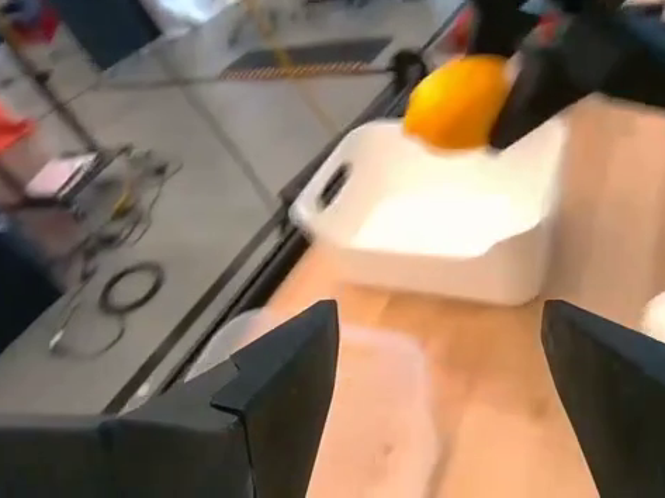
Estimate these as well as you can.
How far is the white tray seen at [432, 232] away from the held lemon seen at [457, 100]? (Unit: centimetres) Round it. Digits only.
17
how wide the held lemon is? (Unit: centimetres) Round it. Digits only.
6
Estimate the distance from the camera to the held lemon. (Unit: centimetres) Round it. Digits only.
26
What's the camera depth reading for the white tray? (Unit: centimetres) Round it. Digits only.
42
